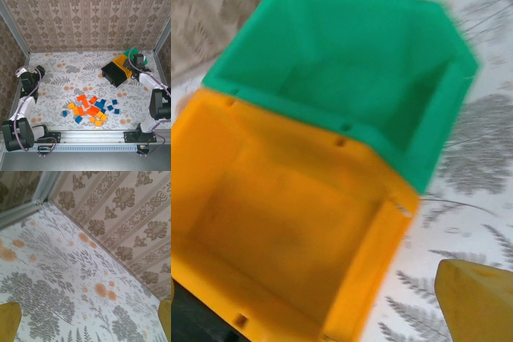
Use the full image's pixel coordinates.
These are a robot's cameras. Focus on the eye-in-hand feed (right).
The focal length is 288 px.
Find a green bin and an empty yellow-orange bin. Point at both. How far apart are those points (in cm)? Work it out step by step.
Green bin: at (357, 62), depth ≈ 28.1 cm
Empty yellow-orange bin: at (269, 209), depth ≈ 25.2 cm
Difference in the image plane ≈ 16.2 cm
Depth difference = 28.1 − 25.2 = 2.9 cm
Distance = √(difference in the image plane² + depth difference²) = √(16.2² + 2.9²) = 16.5 cm
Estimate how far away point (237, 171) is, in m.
0.273
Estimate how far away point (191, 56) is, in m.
0.360
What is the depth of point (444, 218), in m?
0.217
